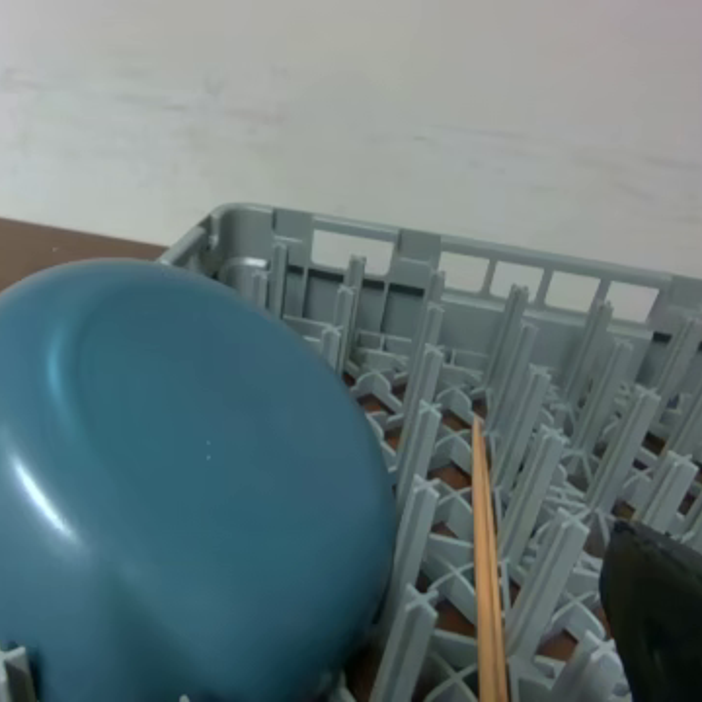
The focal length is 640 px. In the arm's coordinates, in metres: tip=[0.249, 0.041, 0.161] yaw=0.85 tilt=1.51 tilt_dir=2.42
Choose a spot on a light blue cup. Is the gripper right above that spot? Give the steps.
Light blue cup: at (137, 459)
Going straight down, the gripper lands: below the picture
Gap right in the picture ≈ -0.041 m
Gap up in the picture ≈ 0.088 m
Picture right, in the arm's axes = (cos(yaw), sin(yaw)) = (cos(0.85), sin(0.85)) = (0.660, 0.751)
Picture up, in the arm's axes = (-sin(yaw), cos(yaw)) = (-0.751, 0.660)
Move = gap right · picture right + gap up · picture up = -0.041 · (0.660, 0.751) + 0.088 · (-0.751, 0.660) = (-0.093, 0.027) m
Target = tip + move = (0.249, 0.041) + (-0.093, 0.027) = (0.156, 0.068) m
Distance to move = √((-0.093)² + 0.027²) = 0.097 m
Lined up (within 0.02 m)? 0.097 ≥ 0.02, so no
